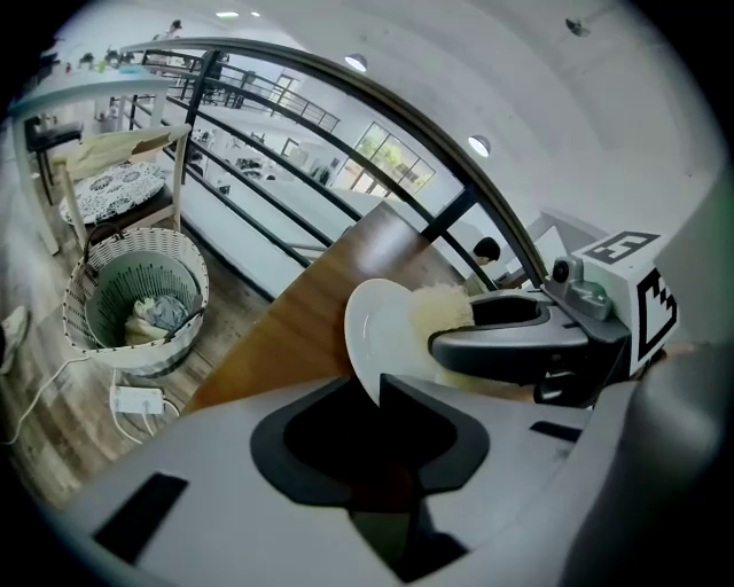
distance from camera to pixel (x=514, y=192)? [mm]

around 2592 mm

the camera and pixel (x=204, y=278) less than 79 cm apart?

yes

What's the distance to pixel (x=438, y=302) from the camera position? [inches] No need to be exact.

around 5 in

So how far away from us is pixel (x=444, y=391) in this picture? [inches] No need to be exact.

around 3 in

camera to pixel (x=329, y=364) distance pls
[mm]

around 112 mm

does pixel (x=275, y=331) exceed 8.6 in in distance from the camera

no

